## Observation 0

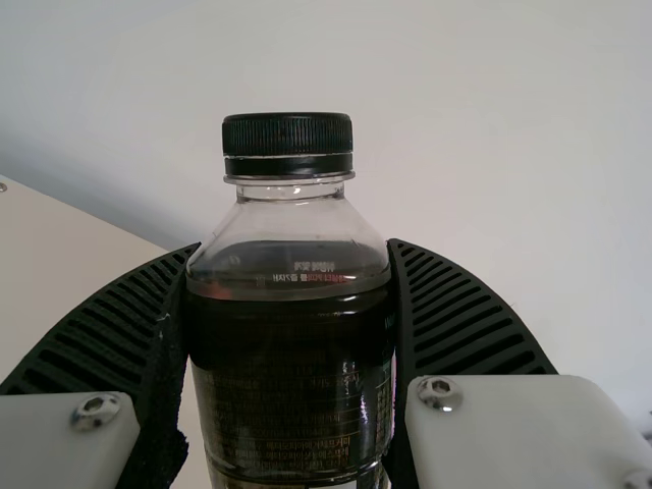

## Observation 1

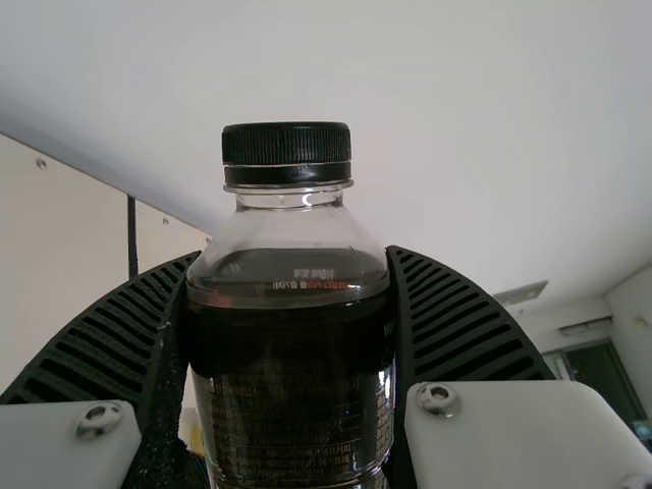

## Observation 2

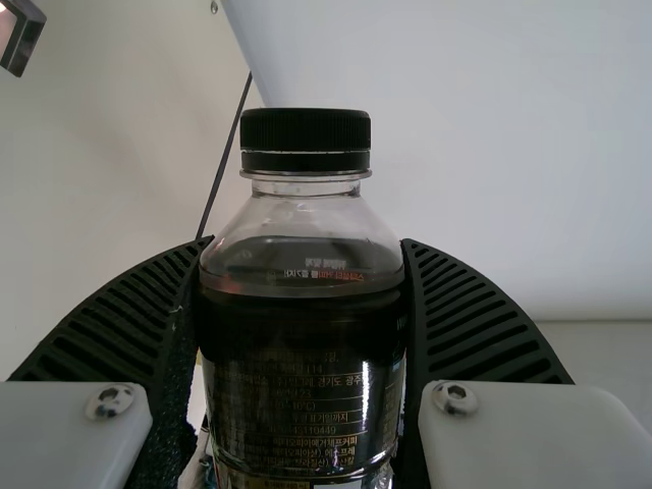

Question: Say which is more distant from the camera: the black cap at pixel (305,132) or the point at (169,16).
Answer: the point at (169,16)

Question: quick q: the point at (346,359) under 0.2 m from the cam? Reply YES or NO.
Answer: YES

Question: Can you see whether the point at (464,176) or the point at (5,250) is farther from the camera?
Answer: the point at (464,176)

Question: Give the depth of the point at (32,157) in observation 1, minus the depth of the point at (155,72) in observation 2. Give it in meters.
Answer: 0.126 m

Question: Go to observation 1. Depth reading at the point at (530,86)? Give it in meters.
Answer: around 0.605 m

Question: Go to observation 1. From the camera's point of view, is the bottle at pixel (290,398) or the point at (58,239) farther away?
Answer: the point at (58,239)

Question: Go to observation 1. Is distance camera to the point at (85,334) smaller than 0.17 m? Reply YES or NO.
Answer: YES

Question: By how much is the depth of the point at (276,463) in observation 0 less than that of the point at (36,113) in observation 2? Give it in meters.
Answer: 0.192 m

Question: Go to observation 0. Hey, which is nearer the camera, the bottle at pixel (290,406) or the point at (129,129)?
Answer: the bottle at pixel (290,406)

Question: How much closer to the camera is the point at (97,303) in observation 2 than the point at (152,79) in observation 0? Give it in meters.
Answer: 0.374 m

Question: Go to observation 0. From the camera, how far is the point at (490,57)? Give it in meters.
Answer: around 0.504 m

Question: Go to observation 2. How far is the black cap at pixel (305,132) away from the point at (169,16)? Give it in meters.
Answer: around 0.394 m

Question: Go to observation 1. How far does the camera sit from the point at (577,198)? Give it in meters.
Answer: around 0.930 m

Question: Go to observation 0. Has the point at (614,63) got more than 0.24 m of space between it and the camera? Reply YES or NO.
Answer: YES

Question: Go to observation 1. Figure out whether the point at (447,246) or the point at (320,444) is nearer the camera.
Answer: the point at (320,444)

